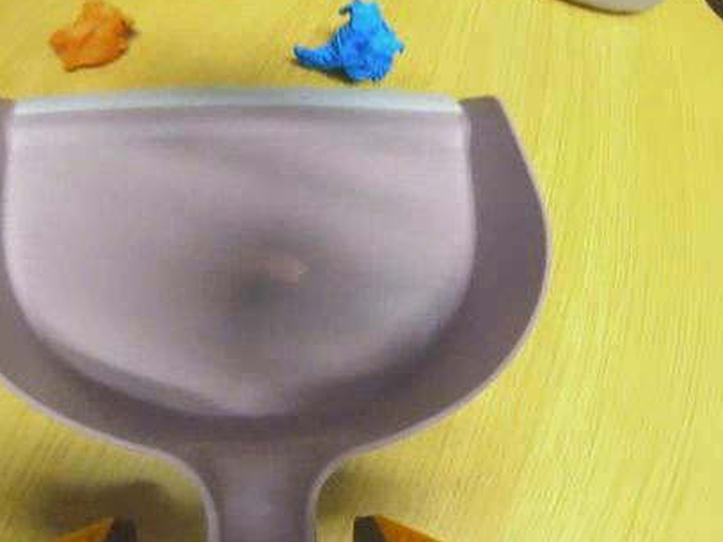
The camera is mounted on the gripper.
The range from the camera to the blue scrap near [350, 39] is 0.22 m.
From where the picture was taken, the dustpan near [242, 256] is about 0.20 m away.
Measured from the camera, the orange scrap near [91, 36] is 0.21 m away.
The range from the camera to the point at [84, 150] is 0.20 m.
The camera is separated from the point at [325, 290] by 0.20 m.
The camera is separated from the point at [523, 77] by 0.27 m.
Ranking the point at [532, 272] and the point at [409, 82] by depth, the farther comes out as the point at [409, 82].
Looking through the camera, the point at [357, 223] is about 0.21 m away.
